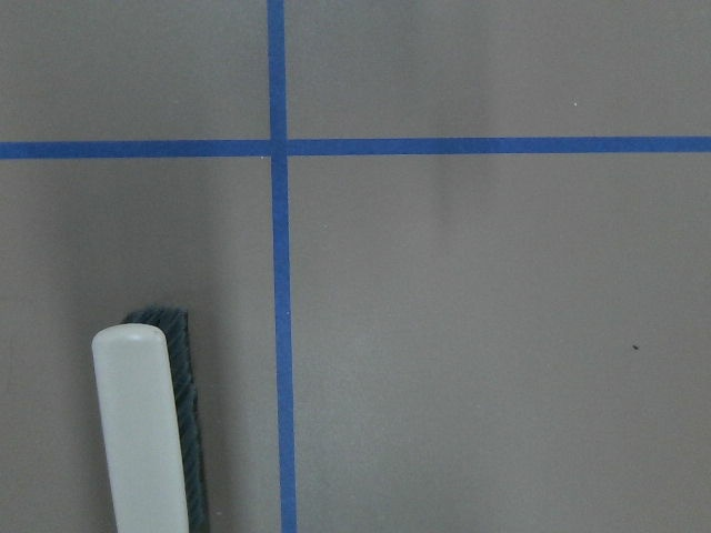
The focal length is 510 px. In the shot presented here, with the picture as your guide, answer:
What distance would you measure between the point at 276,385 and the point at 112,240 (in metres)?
0.136

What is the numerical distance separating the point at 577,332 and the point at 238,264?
0.225 m

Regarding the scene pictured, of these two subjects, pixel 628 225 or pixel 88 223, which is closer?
pixel 88 223

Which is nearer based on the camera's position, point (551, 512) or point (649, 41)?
point (649, 41)

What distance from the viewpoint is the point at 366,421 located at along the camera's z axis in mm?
336

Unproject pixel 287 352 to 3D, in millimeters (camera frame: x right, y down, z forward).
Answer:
(-45, 56, 329)

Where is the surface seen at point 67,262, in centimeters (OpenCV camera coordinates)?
(-17.8, -0.1, 31.5)

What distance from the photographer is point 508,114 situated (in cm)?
32.4

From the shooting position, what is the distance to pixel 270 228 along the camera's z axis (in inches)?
12.65

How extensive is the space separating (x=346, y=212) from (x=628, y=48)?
0.208 meters

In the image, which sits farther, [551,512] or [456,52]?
[551,512]

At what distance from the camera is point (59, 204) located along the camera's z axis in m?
0.312

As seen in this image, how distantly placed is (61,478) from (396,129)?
0.306 meters

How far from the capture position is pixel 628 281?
339 mm

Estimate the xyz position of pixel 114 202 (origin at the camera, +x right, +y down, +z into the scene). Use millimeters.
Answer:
(-148, -38, 314)

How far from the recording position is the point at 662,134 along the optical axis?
0.332 m

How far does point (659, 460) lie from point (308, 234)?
28.5 cm

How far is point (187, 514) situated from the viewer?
0.962 ft

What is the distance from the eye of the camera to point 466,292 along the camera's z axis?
0.333 meters

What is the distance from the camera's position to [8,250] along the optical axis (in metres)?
0.312

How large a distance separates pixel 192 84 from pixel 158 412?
19.2cm
